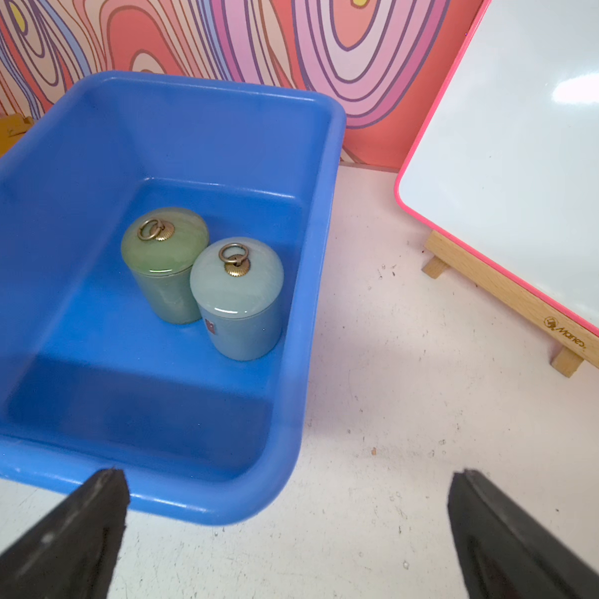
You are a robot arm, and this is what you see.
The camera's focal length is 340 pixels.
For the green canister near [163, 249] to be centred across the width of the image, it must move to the right.
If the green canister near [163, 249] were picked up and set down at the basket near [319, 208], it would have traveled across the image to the right.
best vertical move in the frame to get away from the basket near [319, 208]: down
